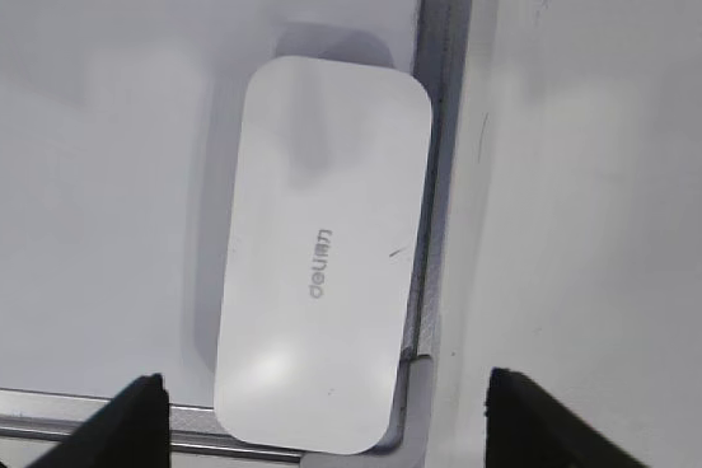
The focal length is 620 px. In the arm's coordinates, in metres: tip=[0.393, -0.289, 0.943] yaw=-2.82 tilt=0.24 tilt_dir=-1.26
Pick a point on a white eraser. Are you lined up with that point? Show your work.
White eraser: at (322, 268)
Going straight down, the gripper lands at: (319, 310)
Error right in the image: about 0.001 m
Error up in the image: about 0.013 m
Image right, in the arm's axes = (cos(yaw), sin(yaw)) = (cos(-2.82), sin(-2.82)) = (-0.949, -0.316)
Image up, in the arm's axes = (-sin(yaw), cos(yaw)) = (0.316, -0.949)
Move = error right * image right + error up * image up = 0.001 * (-0.949, -0.316) + 0.013 * (0.316, -0.949) = (0.003, -0.013) m
Goal = tip + move = (0.393, -0.289) + (0.003, -0.013) = (0.396, -0.302) m
Distance to move = sqrt(0.003^2 + (-0.013)^2) = 0.013 m
Lined up (within 0.02 m)? 0.013 < 0.02, so yes
